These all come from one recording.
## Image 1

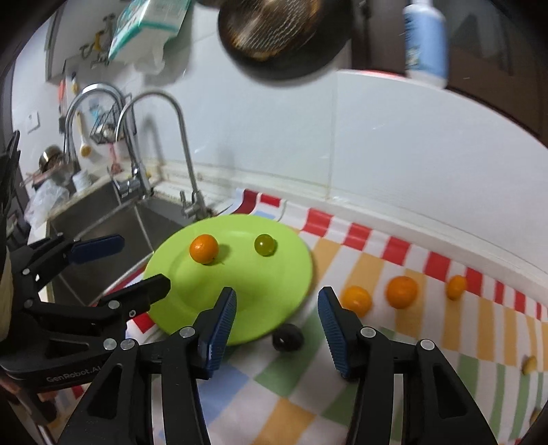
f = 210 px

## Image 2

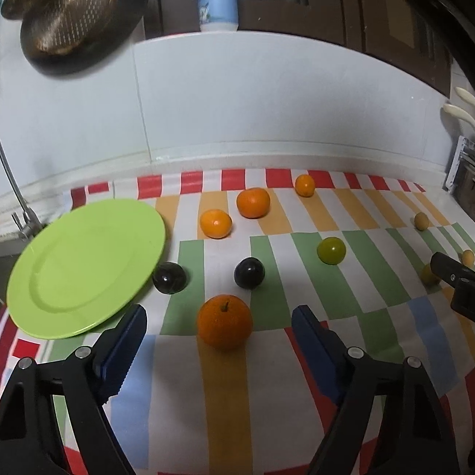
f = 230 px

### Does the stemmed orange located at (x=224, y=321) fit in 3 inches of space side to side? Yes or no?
yes

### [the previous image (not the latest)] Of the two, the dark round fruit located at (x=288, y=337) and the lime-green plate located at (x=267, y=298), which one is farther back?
The lime-green plate is further.

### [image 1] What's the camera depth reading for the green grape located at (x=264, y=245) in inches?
About 11 inches from the camera.

